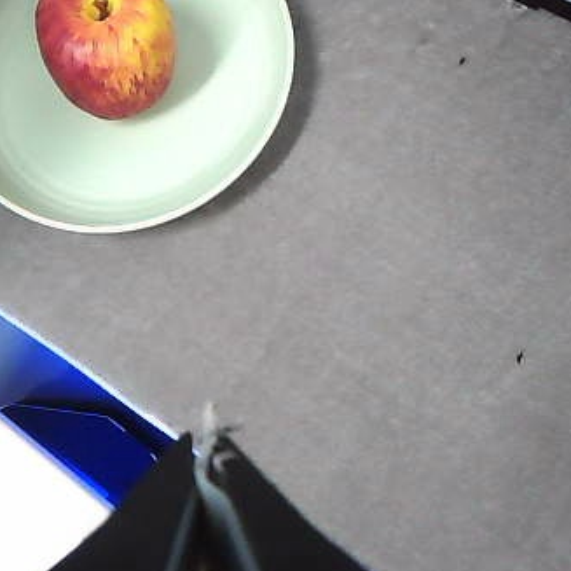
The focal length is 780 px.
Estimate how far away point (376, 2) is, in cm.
44.9
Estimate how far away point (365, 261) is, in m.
0.414
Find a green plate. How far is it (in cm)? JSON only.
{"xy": [74, 171], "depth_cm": 44.2}
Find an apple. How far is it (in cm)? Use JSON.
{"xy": [105, 23], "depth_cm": 38.9}
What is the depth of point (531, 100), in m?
0.422
